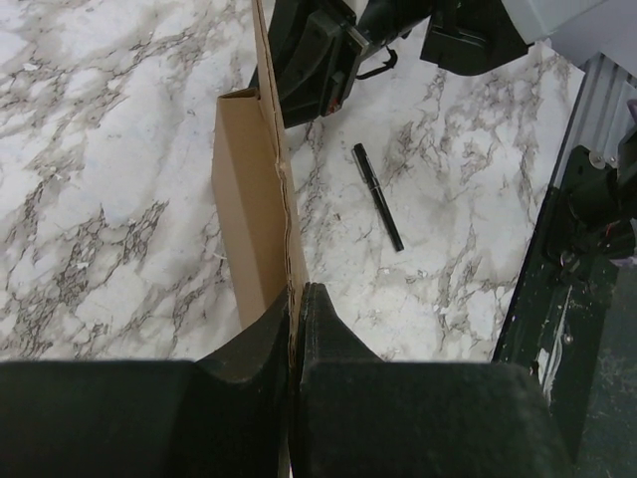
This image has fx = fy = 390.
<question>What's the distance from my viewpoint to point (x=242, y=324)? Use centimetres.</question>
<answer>Roughly 35.1 centimetres.</answer>
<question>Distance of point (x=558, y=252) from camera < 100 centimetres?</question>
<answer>Yep.</answer>
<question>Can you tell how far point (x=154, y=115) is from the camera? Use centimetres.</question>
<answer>39.4 centimetres.</answer>
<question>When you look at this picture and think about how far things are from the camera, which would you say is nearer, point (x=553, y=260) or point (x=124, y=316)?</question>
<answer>Point (x=124, y=316) sits closer.</answer>
